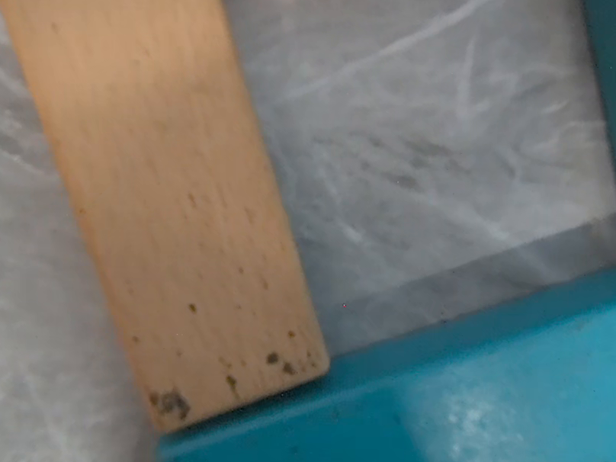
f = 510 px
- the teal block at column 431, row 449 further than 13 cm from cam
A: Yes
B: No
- B
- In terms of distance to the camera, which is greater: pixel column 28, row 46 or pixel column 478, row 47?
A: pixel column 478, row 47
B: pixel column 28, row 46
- A
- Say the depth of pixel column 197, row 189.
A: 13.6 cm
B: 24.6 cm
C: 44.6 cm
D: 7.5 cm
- D
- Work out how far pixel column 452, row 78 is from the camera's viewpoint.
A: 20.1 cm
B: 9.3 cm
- B
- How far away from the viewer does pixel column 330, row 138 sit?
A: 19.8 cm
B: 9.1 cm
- B
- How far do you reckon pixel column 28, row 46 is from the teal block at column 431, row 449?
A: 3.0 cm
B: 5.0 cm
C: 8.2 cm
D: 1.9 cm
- C
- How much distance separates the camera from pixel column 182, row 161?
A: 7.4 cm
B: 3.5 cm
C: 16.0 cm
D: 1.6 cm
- A
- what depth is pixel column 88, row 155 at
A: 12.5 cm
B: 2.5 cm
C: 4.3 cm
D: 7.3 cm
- D
